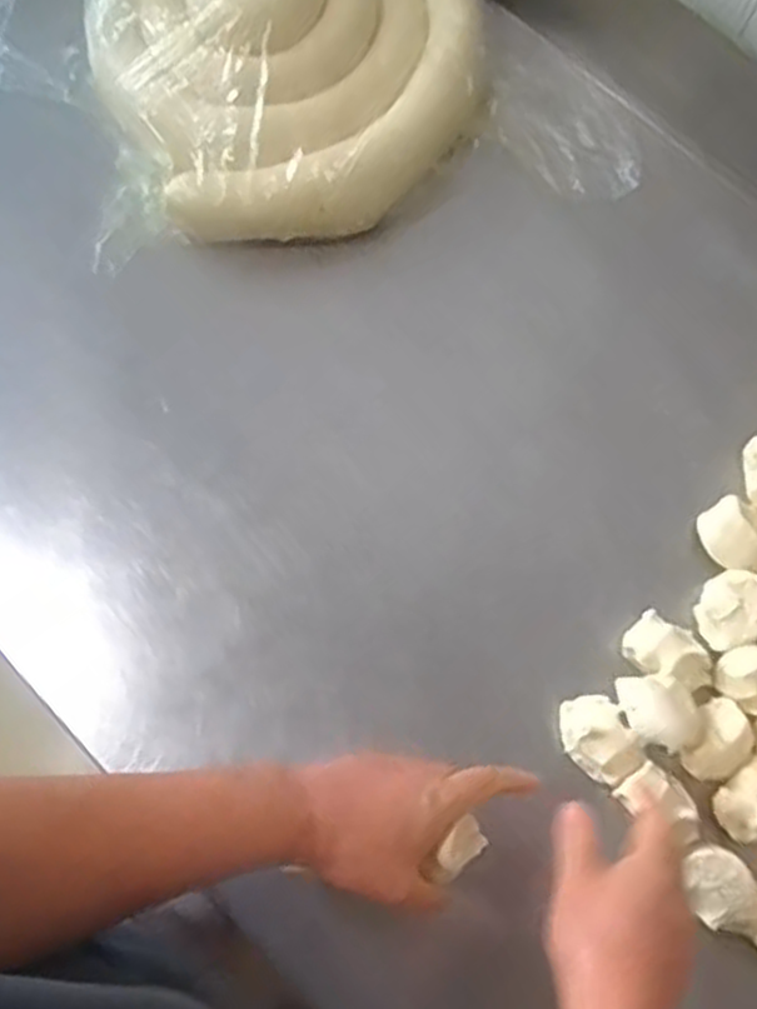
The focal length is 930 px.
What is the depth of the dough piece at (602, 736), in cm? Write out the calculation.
Opposite edges: (564, 701), (618, 786)
Physical span ≈ 7.1 cm
Apparent span = √((618 − 564)² + (786 − 701)²) = 101 px
Distance = focal length × physical span / apparent span = 930 × 7.1 / 101 = 65.4 cm
